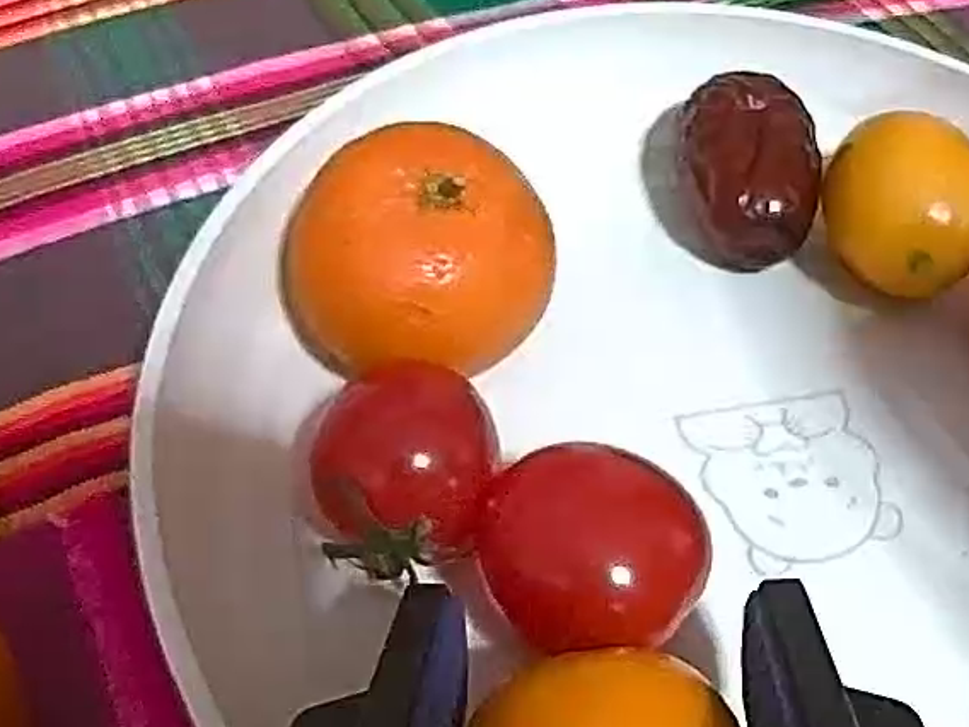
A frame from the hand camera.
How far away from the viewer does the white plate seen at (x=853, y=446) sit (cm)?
Its depth is about 16.6 cm.
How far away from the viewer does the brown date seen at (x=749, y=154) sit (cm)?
Its depth is about 18.1 cm.
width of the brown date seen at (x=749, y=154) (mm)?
Maybe 25 mm.
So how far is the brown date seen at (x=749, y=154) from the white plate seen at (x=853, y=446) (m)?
They're about 0.054 m apart.
